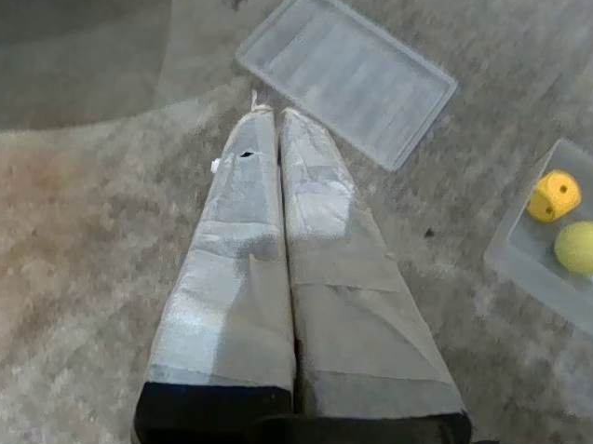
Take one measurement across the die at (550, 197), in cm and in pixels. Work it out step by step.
Physical size ≈ 6.7 cm
Edges: (529, 213), (575, 180)
Size in pixels = √((575 − 529)² + (213 − 180)²) = 57 px
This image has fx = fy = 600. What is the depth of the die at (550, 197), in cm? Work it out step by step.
Distance = focal length × physical size ÷ size in pixels = 600 × 6.7 ÷ 57 = 70.5 cm
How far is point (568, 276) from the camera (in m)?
0.76
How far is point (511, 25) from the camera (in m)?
0.92
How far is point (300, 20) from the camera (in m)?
0.88
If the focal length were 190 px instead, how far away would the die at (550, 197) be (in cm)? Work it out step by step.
Distance = focal length × physical size ÷ size in pixels = 190 × 6.7 ÷ 57 = 22.3 cm
